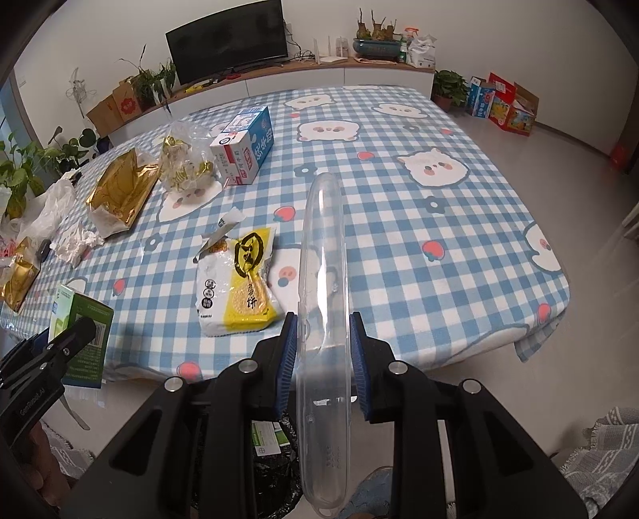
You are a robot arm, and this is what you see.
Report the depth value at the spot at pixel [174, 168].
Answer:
around 24.4 cm
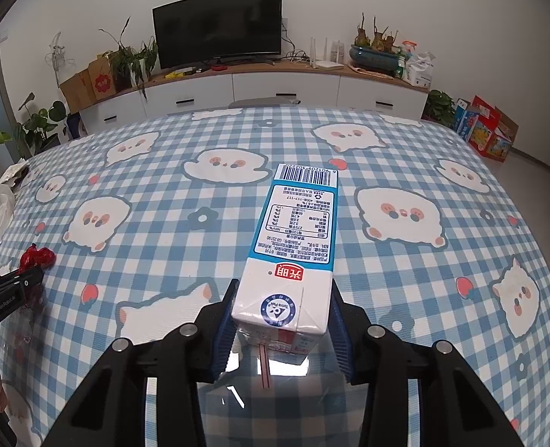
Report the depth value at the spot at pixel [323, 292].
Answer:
around 9.8 cm
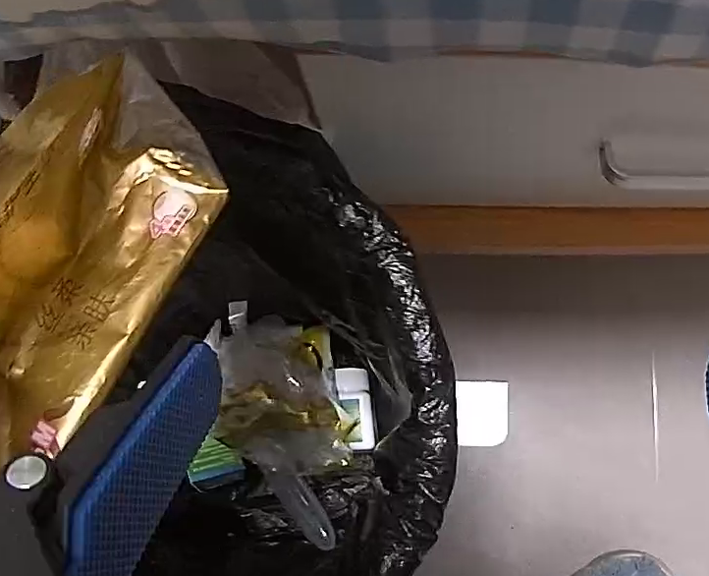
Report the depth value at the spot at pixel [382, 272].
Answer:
around 27.6 cm
